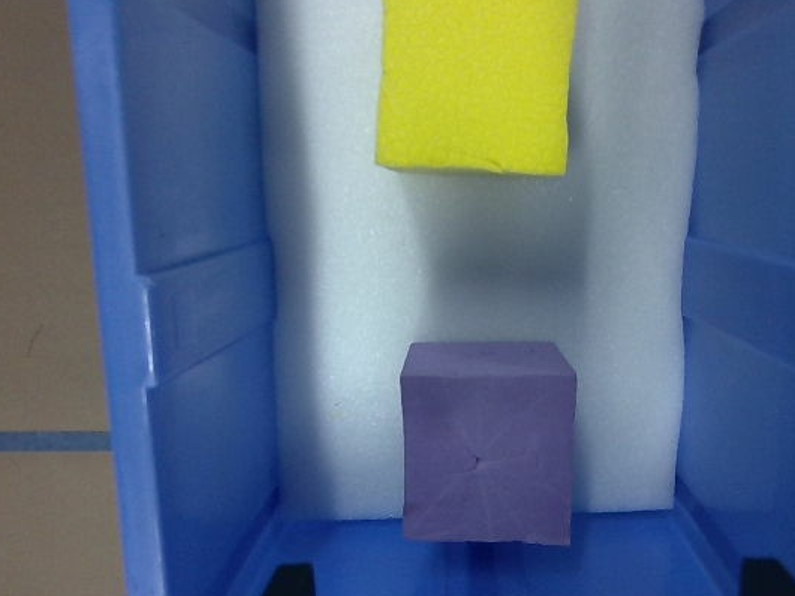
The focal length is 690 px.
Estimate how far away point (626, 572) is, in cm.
26.9
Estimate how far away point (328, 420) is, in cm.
29.4
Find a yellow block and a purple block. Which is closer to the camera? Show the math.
Yellow block: pixel (475, 69), depth ≈ 21.0 cm
Purple block: pixel (487, 442), depth ≈ 23.2 cm
Comparison: 21.0 < 23.2
Closer: yellow block
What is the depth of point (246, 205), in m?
0.257
